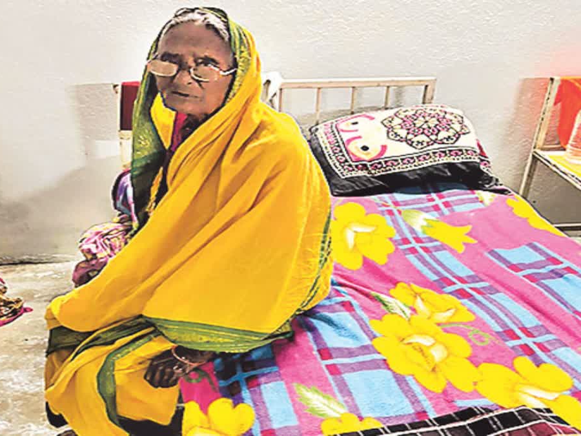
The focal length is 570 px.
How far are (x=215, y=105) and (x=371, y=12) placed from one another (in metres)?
1.24

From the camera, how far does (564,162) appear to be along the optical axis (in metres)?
2.24

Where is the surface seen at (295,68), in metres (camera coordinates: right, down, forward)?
(0.02, -0.57, 2.14)

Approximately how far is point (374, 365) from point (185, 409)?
16.2 inches

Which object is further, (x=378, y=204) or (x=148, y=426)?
(x=378, y=204)

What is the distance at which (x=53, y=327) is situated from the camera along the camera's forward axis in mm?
1297

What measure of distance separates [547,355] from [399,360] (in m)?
0.36

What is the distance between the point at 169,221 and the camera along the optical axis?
1106 millimetres

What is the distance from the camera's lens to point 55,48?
196cm

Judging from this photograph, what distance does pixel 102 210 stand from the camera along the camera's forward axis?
2.30 m

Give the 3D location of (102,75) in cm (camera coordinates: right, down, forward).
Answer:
(-66, -50, 204)

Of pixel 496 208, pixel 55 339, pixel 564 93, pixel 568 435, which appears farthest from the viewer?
pixel 564 93

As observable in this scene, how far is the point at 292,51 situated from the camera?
2.11 metres

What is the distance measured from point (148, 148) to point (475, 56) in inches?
60.5

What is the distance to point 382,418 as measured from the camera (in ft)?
3.68

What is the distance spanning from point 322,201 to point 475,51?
4.54 ft

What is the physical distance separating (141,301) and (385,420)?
1.77 feet

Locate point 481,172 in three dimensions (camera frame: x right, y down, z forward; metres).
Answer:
(0.69, -0.16, 2.02)

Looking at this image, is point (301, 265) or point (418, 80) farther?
point (418, 80)

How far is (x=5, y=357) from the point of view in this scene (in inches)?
71.8

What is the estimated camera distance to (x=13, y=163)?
2.13 metres

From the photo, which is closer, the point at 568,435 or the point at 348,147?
the point at 568,435

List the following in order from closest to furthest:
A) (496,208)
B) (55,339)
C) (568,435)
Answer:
(568,435)
(55,339)
(496,208)
